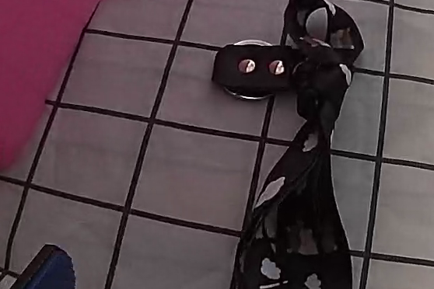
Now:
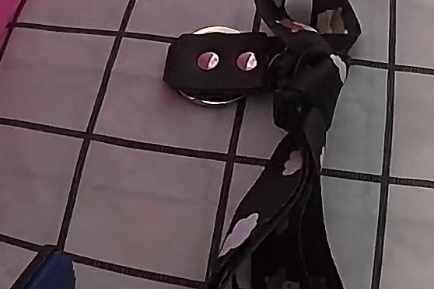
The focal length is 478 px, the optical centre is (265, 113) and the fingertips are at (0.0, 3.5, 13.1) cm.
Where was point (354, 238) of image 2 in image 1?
[354, 202]
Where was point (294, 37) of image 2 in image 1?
[313, 50]
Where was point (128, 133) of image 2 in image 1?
[183, 119]
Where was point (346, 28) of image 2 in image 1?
[353, 44]
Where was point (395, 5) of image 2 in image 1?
[392, 26]
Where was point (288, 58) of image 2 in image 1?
[308, 65]
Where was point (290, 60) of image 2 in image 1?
[310, 67]
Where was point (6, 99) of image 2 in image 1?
[81, 90]
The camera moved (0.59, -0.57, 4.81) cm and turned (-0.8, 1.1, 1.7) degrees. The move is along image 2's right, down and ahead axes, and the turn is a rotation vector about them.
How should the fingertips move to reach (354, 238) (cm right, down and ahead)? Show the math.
In image 1: (354, 202)
Lens distortion: small
With the camera's turn undone = (354, 202) rotated by (0.8, -1.1, -1.7) degrees = (347, 192)
Shift in y = 192 - 238 = -46 px
Pixels from centre = 192 - 113 = 79 px
Depth = (focal length * move down - pixels from centre * move ahead) / shift = (478 * (-0.57) - 79 * 4.81) / (-46) = (-272.46 - 379.99) / (-46) = -652.45 / (-46) = 14.2 cm
Right of the camera ~ 2.8 cm
Down from the camera ~ 3.8 cm
From the fingertips = (right, down, depth) - fingertips = (2.8, 3.8, 14.2) - (0.0, 3.5, 13.1) = (2.8, 0.3, 1.1) cm
Between the fingers? maybe
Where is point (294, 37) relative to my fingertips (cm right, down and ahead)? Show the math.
In image 1: (313, 50)
Lens distortion: small
With the camera's turn undone = (313, 50) rotated by (0.8, -1.1, -1.7) degrees = (302, 42)
Shift in x = 302 - 294 = 8 px, too small to triangulate
Depth by eye ~ 13.7 cm
Right of the camera = (x - centre x) * depth / focal length = (294 - 265) * 13.7 / 478 = 0.8 cm
Down from the camera = (y - centre y) * depth / focal length = (37 - 113) * 13.7 / 478 = -2.2 cm
From the fingertips = (right, down, depth) - fingertips = (0.8, -2.2, 13.7) - (0.0, 3.5, 13.1) = (0.8, -5.7, 0.6) cm
Between the fingers? no
